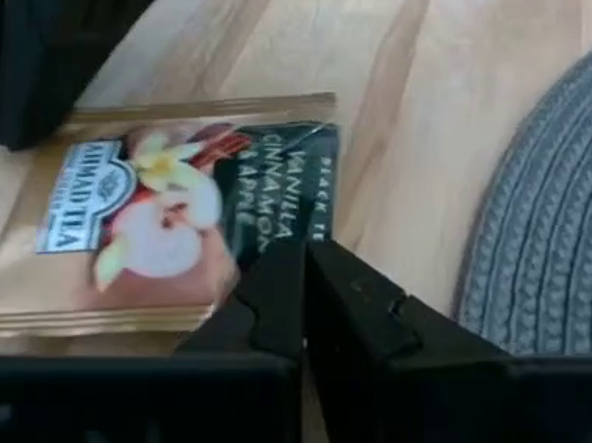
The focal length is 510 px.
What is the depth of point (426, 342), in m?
0.062
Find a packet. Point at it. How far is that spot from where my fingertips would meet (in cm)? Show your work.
Where the fingertips would meet: pixel (300, 249), depth ≈ 10.9 cm
Packet: pixel (166, 185), depth ≈ 11.6 cm
Ahead = object depth - fingertip depth = 11.6 - 10.9 = 0.7 cm
Right of the fingertips ≈ -3.0 cm
Down from the fingertips ≈ -1.3 cm
Straight-line distance = √(ahead² + right² + down²) = √(0.7² + (-3.0)² + (-1.3)²) = 3.3 cm
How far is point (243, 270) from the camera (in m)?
0.104
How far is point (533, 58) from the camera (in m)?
0.143
